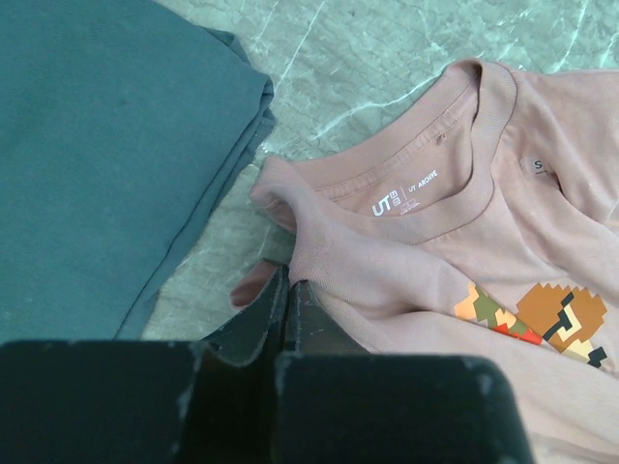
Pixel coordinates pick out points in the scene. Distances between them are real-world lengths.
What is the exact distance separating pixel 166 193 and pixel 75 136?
0.163 ft

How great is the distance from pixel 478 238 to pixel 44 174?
26.3cm

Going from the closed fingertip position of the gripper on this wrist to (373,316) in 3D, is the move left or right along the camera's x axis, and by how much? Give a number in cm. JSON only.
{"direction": "right", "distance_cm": 4.5}

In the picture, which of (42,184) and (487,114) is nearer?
(42,184)

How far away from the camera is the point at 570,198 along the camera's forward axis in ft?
0.864

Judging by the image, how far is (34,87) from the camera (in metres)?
0.174

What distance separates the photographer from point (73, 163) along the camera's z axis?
0.611ft

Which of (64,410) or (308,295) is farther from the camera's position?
(308,295)

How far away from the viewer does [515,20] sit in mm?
254

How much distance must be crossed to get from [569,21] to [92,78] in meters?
0.309

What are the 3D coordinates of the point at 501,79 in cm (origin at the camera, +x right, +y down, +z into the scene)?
(12.5, -10.0, 24.2)

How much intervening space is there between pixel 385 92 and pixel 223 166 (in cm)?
11.5

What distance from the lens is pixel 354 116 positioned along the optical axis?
9.38 inches

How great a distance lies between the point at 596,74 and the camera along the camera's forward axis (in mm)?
251

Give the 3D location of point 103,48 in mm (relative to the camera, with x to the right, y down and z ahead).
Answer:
(-96, -88, 177)

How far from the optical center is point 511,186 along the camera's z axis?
265 millimetres

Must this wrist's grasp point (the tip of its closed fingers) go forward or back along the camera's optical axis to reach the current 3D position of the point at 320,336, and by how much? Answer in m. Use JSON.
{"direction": "back", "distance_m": 0.066}

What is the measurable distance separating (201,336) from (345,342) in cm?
17.9

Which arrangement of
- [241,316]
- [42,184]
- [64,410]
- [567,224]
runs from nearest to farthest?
[64,410], [241,316], [42,184], [567,224]

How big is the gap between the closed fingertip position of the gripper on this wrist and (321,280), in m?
0.040

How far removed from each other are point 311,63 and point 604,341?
13.12 inches

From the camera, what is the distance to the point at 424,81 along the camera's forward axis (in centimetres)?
24.6

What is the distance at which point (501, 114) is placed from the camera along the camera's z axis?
0.828 feet

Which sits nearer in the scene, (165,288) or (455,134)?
(165,288)

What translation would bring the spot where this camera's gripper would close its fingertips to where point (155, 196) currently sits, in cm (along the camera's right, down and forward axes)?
(-7.4, -3.8, 4.9)

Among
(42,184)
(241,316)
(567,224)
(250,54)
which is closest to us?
(241,316)

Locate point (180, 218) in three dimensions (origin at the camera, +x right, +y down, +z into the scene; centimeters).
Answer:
(-7.0, -0.8, 20.6)
